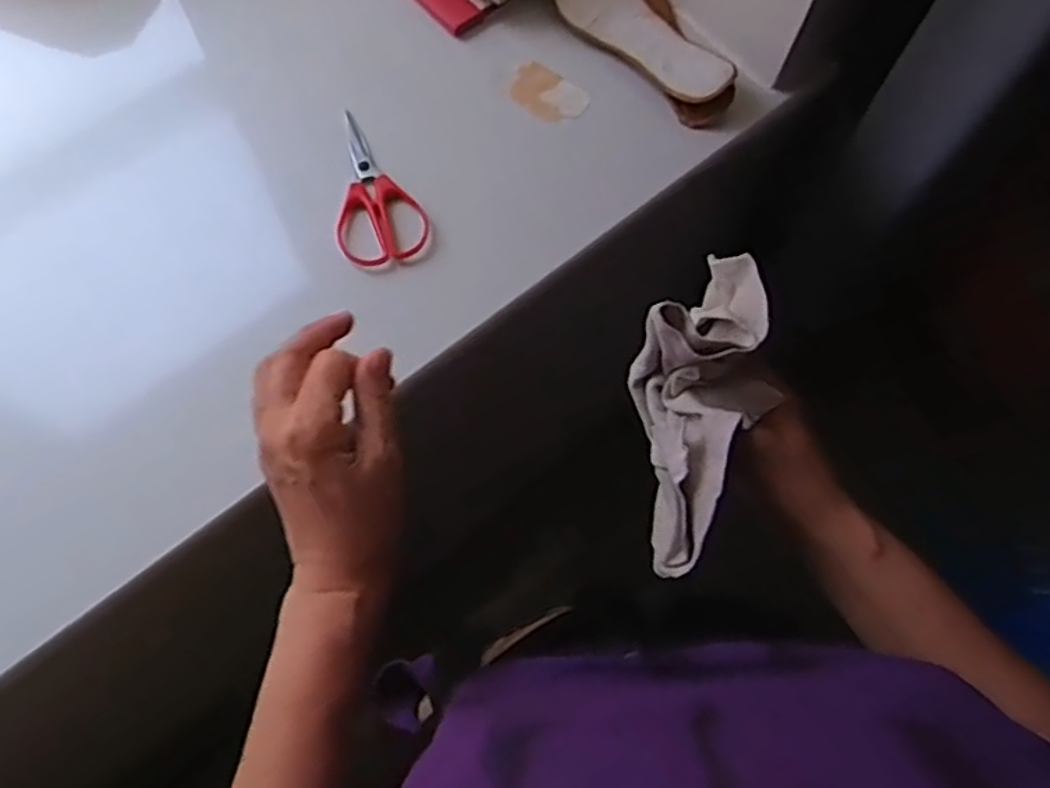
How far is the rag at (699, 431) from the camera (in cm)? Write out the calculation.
Edge pixels: (652, 305), (689, 573)
Real size ≈ 16.1 cm
Apparent size = √((689 − 652)² + (573 − 305)²) = 271 px
Focal length ≈ 800 px
Distance from the camera = focal length × real size / apparent size = 800 × 16.1 / 271 = 47.5 cm
